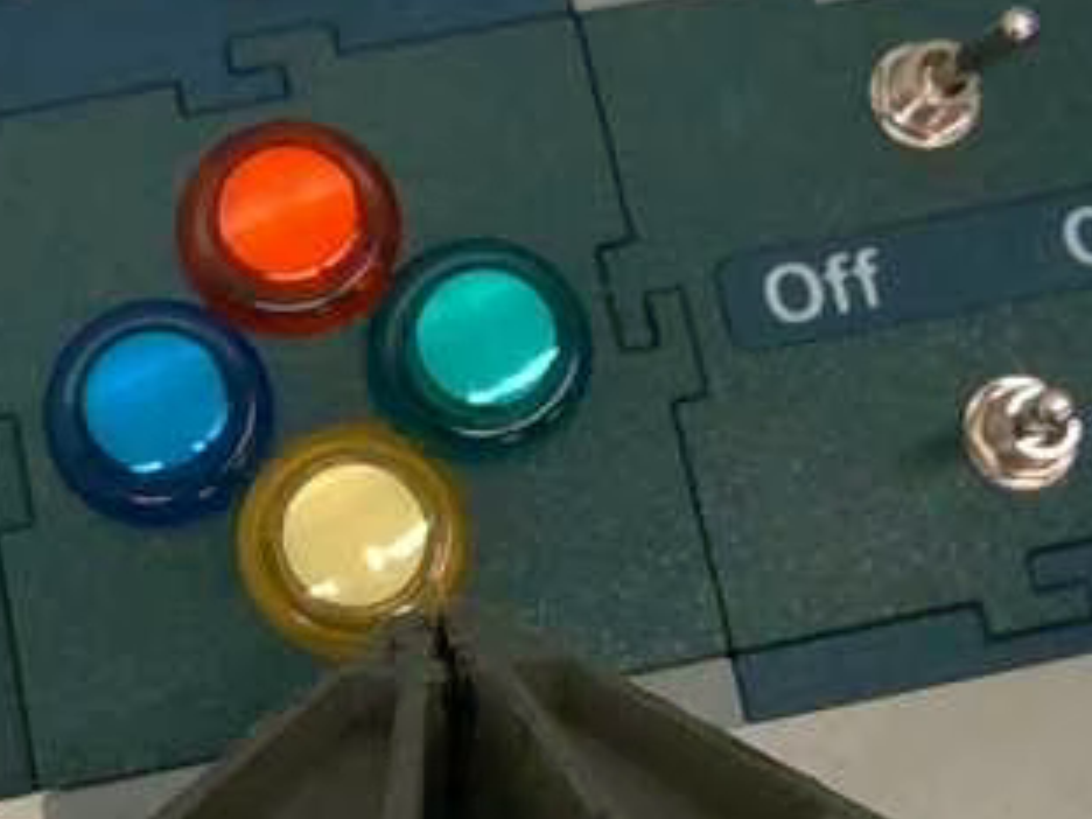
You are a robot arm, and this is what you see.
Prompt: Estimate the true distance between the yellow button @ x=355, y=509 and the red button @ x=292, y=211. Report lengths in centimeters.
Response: Around 4.4 cm, point to point.

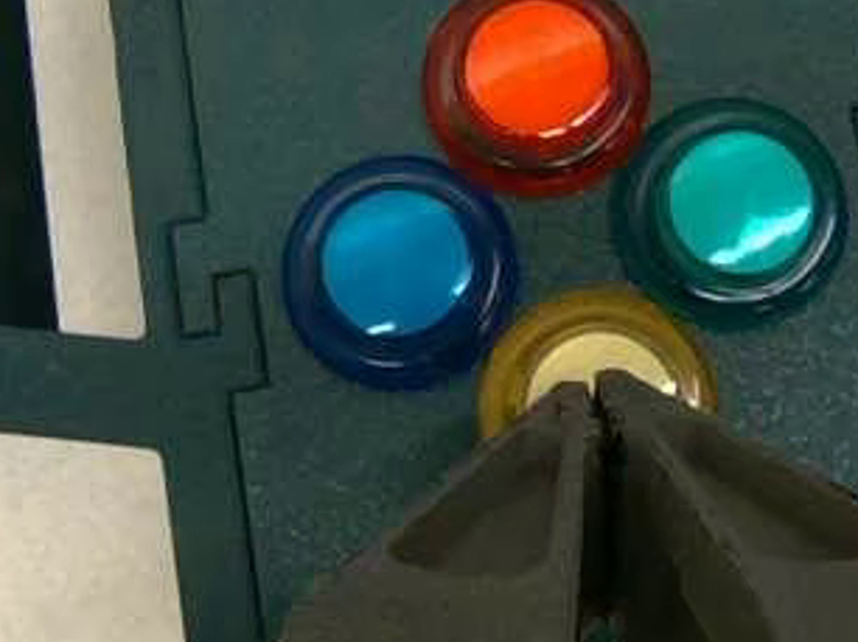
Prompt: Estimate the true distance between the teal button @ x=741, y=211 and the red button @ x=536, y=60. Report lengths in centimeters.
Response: Around 3.5 cm, point to point.

